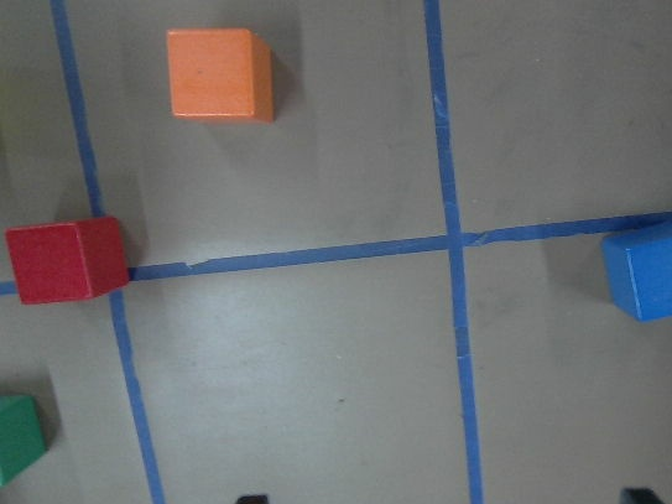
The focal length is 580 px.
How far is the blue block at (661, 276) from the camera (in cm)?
37.6
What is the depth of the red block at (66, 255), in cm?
36.4
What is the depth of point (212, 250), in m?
0.405
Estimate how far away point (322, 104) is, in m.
0.382
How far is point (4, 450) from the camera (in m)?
0.396
